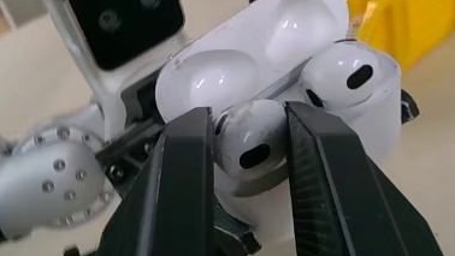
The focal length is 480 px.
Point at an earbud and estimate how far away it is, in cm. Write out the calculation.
Pixel: (249, 130)
Edges: (250, 102), (250, 179)
Size in the image = 179 - 102 = 77 px
True size ≈ 1.7 cm
Distance = focal length * true size / size in the image = 480 * 1.7 / 77 = 10.6 cm
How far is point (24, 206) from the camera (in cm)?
23.3
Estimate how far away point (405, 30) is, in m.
0.35
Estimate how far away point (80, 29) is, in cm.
17.4
